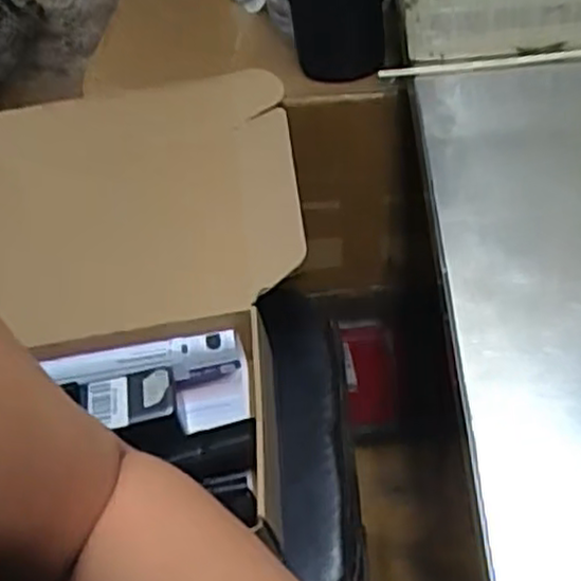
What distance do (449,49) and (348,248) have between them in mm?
360

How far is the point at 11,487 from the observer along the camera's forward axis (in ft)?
0.820

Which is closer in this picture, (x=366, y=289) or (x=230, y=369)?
(x=230, y=369)

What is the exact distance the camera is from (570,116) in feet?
2.114

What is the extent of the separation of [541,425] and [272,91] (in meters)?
0.495

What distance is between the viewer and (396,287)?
3.249 feet

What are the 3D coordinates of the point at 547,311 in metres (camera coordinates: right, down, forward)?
(0.152, 0.012, 0.430)

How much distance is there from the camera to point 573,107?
2.098 ft

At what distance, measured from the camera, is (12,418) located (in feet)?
0.814

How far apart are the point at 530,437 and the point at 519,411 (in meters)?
0.017

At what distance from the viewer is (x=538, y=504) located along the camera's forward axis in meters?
0.350

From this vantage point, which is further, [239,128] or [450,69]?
[239,128]

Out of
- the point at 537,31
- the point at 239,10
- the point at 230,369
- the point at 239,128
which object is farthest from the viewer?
the point at 239,10

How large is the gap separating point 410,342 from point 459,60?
54.5cm

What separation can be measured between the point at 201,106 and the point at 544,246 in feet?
1.492

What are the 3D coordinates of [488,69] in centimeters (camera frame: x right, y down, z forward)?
(17.2, -19.1, 64.0)

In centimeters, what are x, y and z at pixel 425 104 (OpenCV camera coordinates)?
(12.3, -16.7, 67.3)

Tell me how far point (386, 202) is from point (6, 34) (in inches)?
86.37

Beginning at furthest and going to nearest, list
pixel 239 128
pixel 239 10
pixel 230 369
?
pixel 239 10 > pixel 239 128 > pixel 230 369

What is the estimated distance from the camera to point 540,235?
477 mm

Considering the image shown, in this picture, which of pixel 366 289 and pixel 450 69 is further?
pixel 366 289

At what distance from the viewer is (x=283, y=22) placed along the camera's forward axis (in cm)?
88.9

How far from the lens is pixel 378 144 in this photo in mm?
810
